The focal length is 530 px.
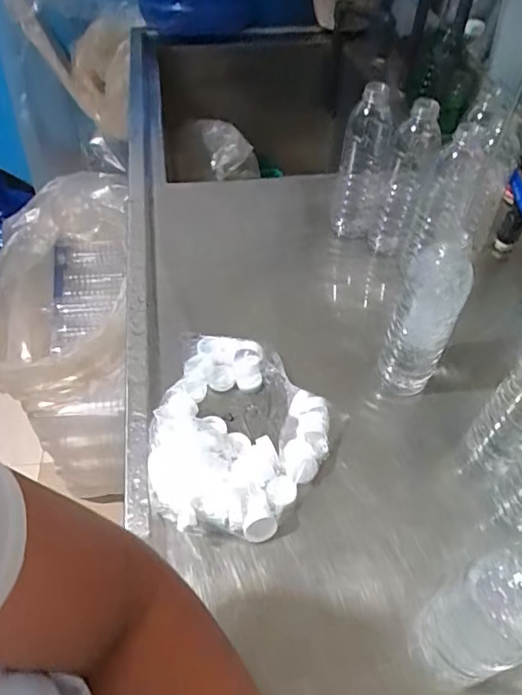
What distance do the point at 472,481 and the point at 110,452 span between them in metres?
0.85

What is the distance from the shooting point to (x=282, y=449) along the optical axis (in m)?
0.55

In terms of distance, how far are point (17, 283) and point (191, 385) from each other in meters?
0.91

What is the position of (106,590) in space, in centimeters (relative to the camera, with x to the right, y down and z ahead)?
(-7.8, 12.3, 27.1)

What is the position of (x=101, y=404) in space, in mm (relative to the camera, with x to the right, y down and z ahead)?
(-340, 122, 1138)

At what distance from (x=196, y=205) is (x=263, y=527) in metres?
0.58

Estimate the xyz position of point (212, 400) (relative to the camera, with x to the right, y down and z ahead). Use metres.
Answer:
(-0.054, 0.059, 0.592)

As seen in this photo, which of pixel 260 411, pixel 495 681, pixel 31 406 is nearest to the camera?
pixel 495 681

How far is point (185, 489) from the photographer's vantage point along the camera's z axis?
19.54 inches

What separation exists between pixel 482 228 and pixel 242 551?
529 mm

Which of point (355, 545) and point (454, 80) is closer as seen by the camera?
point (355, 545)

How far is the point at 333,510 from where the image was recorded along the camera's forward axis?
53.1 cm

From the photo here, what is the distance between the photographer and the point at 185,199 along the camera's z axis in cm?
86.5

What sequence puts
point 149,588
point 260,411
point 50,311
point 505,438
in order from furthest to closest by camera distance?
point 50,311
point 260,411
point 505,438
point 149,588

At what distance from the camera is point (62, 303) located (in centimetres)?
132.7

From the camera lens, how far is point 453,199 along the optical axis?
0.68 metres

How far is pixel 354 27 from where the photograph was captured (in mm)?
1264

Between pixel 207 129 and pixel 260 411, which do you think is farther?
pixel 207 129

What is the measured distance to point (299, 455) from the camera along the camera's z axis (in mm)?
534

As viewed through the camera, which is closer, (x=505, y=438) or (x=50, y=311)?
(x=505, y=438)

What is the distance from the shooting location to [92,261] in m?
1.50

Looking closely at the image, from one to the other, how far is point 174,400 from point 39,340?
879mm

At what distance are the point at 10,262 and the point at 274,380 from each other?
0.95 m
